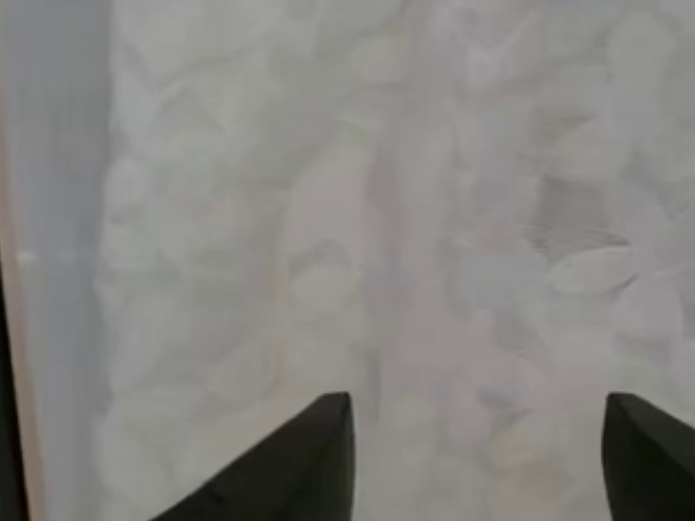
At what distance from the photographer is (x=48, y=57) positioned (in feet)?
0.528

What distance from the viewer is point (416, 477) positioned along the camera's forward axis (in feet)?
0.496

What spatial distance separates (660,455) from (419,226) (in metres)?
0.078

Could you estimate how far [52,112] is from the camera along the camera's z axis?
16.2cm

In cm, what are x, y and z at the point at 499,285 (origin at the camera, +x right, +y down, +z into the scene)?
(3.1, 0.5, 14.6)

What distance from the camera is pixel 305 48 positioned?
0.493 feet

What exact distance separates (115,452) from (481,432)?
82 mm

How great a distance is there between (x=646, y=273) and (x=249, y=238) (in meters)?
0.082

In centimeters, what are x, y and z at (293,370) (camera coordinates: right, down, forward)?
(-1.1, 2.4, 15.5)

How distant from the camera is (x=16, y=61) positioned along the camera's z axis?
6.40 inches

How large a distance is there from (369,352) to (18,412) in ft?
0.269

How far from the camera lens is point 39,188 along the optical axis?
16.3 cm

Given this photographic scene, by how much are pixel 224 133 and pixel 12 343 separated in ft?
0.222

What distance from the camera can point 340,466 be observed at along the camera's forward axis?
8.8 cm

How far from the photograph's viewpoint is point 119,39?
0.158 meters

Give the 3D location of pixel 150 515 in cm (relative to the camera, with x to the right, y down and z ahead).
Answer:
(-4.4, 5.7, 16.3)

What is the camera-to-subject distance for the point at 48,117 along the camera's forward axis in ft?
0.531

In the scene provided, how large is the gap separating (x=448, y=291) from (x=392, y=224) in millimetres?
18
